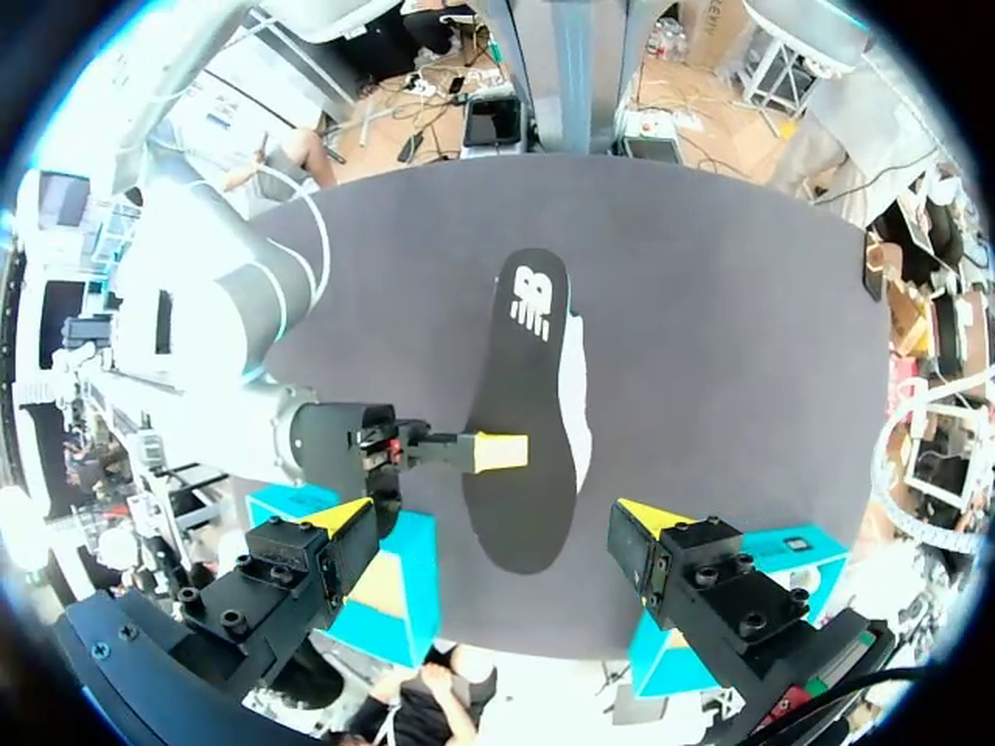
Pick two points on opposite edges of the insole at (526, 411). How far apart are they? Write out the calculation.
Physical span ≈ 6.6 cm
Edges: (471, 411), (560, 411)
Span in the image = 560 - 471 = 89 px
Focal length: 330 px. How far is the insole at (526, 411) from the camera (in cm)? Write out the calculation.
Depth = focal length * physical span / span in the image = 330 * 6.6 / 89 = 24.5 cm
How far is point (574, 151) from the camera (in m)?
0.789
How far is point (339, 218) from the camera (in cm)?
55.9
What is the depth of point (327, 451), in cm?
22.3
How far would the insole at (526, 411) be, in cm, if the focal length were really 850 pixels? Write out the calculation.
Depth = focal length * physical span / span in the image = 850 * 6.6 / 89 = 63.0 cm
